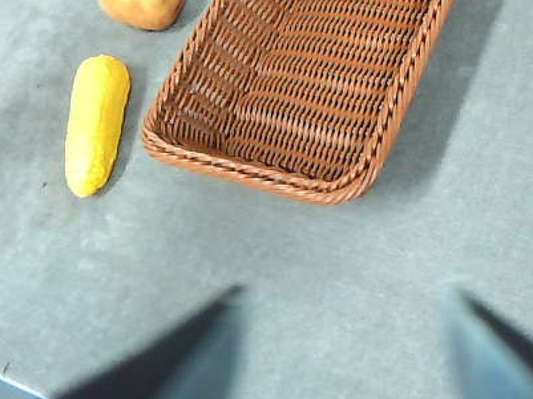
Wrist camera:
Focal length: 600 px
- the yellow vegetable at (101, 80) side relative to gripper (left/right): left
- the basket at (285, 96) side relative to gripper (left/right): left
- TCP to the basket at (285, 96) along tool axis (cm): 35.8
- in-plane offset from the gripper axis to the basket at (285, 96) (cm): left: 5.6, down: 3.8
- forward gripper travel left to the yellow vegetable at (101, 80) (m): 0.391
